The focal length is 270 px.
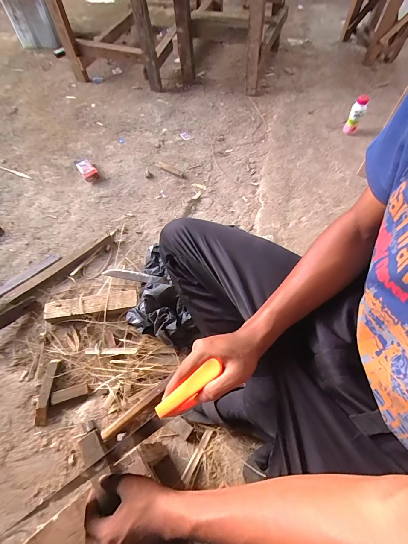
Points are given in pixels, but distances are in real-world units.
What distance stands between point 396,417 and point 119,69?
1.867 meters

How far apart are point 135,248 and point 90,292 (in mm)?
198

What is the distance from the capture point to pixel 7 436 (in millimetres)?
627

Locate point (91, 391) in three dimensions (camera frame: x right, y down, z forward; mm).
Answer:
(-284, 302, 693)

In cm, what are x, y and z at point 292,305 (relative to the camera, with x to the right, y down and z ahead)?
(12.8, 4.9, 39.4)

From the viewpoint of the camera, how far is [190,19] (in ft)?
4.070

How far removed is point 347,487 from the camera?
24.0 cm

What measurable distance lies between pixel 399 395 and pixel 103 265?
2.724 ft

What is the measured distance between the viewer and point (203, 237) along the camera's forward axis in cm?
55.0

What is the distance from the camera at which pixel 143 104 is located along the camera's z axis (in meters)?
1.335

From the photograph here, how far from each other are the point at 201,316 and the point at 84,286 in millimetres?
469

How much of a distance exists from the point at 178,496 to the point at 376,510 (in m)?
0.216

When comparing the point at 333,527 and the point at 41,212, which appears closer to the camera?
the point at 333,527

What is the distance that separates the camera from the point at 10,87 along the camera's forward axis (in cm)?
141.3

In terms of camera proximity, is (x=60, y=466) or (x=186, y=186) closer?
(x=60, y=466)

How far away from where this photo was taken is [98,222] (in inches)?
38.53

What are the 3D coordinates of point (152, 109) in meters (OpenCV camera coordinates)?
(-0.246, -0.768, 1.298)

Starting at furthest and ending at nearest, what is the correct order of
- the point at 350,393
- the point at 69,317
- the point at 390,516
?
the point at 69,317
the point at 350,393
the point at 390,516

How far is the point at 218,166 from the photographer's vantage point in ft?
3.693

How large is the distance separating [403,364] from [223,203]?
0.855 meters

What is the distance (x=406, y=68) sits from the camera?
1.394m

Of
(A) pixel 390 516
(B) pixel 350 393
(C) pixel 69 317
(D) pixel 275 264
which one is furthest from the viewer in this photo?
(C) pixel 69 317
